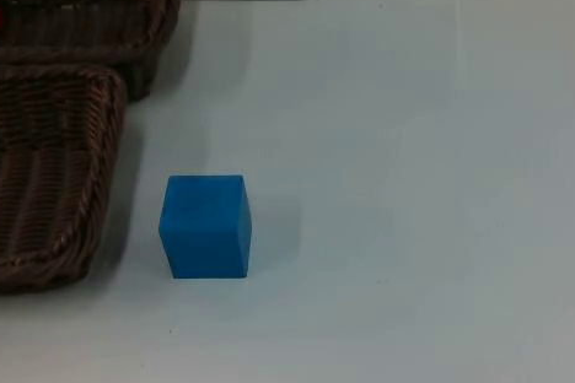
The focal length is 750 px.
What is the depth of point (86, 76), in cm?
53.6
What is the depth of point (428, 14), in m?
0.703
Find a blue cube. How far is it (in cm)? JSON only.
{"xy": [207, 225], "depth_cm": 46.5}
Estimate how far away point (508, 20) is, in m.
0.695
